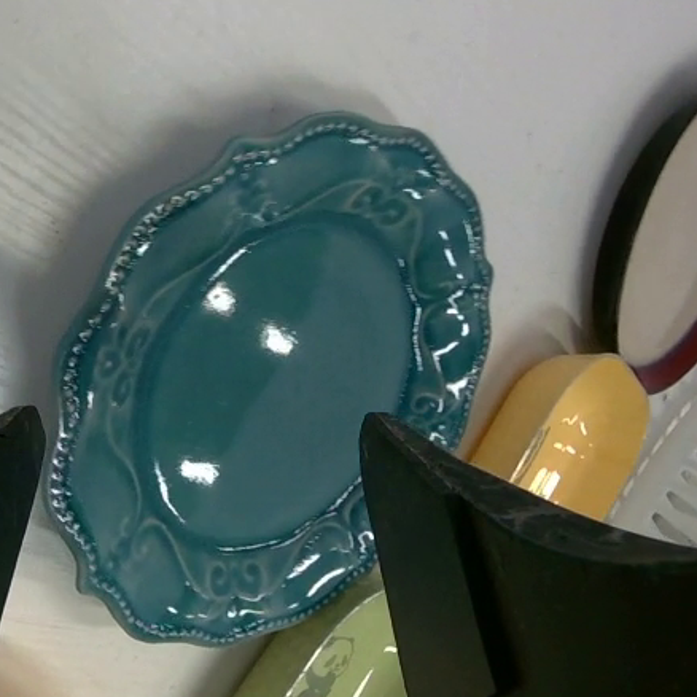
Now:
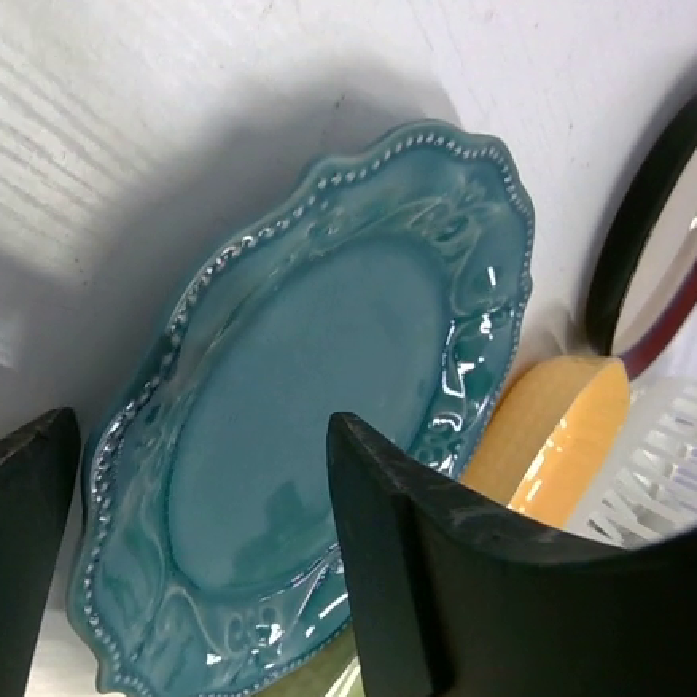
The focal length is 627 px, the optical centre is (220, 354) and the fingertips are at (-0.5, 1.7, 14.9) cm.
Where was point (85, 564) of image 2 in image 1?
[55, 459]
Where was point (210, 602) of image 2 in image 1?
[191, 543]
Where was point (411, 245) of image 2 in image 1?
[357, 228]
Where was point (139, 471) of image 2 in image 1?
[100, 388]
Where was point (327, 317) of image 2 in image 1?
[282, 287]
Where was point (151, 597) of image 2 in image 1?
[127, 516]
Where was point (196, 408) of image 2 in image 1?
[160, 349]
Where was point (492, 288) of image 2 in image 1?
[451, 272]
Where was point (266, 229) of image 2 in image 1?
[192, 192]
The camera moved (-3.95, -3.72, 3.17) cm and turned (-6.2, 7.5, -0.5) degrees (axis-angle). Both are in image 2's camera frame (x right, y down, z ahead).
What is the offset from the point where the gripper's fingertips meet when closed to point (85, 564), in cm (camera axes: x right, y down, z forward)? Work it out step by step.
In image 1: (55, 459)
Lens distortion: small
Corrected for the turn = (55, 459) rotated by (6.2, -7.5, 0.5) degrees = (-34, 391)
Disparity in y = 391 - 564 = -173 px
Pixels from centre = 391 - 354 = 37 px
Depth = (focal length × move down - pixels from centre × move ahead) / disparity = (627 × (-3.72) - 37 × 3.17) / (-173) = (-2332.44 - 117.29) / (-173) = -2449.73 / (-173) = 14.2 cm
Right of the camera = (x - centre x) × depth / focal length = (85 - 220) × 14.2 / 627 = -3.1 cm
Down from the camera = (y - centre y) × depth / focal length = (564 - 354) × 14.2 / 627 = 4.8 cm
From the fingertips = (right, down, depth) - fingertips = (-3.1, 4.8, 14.2) - (-0.5, 1.7, 14.9) = (-2.6, 3.1, -0.7) cm
If I closed now, would that point be between the fingertips? maybe
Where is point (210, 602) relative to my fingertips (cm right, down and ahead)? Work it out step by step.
In image 1: (191, 543)
Lens distortion: small
Corrected for the turn = (191, 543) rotated by (6.2, -7.5, 0.5) degrees = (108, 473)
Disparity in y = 473 - 602 = -129 px
Pixels from centre = 473 - 354 = 119 px
Depth = (focal length × move down - pixels from centre × move ahead) / disparity = (627 × (-3.72) - 119 × 3.17) / (-129) = (-2332.44 - 377.23) / (-129) = -2709.67 / (-129) = 21.0 cm
Right of the camera = (x - centre x) × depth / focal length = (210 - 220) × 21.0 / 627 = -0.3 cm
Down from the camera = (y - centre y) × depth / focal length = (602 - 354) × 21.0 / 627 = 8.3 cm
From the fingertips = (right, down, depth) - fingertips = (-0.3, 8.3, 21.0) - (-0.5, 1.7, 14.9) = (0.2, 6.6, 6.1) cm
If I closed now, would that point be between the fingertips? no
